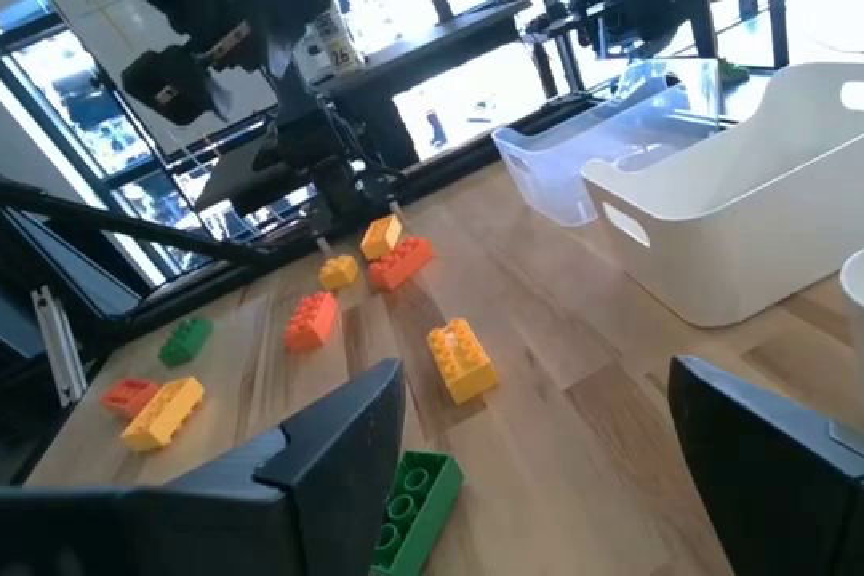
**wrist view, fingers at the orange-yellow block at x=157, y=423, up or down?**
Down

**Along the gripper's axis, how far is the red-orange block at x=311, y=327 ahead of the jaws?**
33.4 cm

**How far does the camera sit from the orange-yellow block at x=157, y=423?**
42.6 cm

**How far across, left or right, is the red-orange block at x=311, y=327 from the jaws?**
Left 17.7 cm

